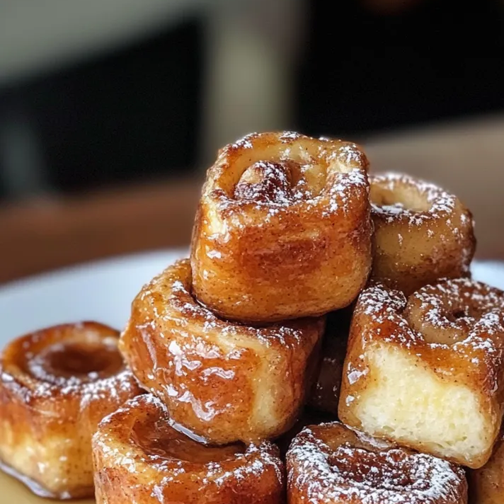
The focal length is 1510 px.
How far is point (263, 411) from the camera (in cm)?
34.9
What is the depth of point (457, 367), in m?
0.341
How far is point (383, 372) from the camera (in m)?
0.344
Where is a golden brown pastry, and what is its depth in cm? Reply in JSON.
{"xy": [218, 362], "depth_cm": 34.0}
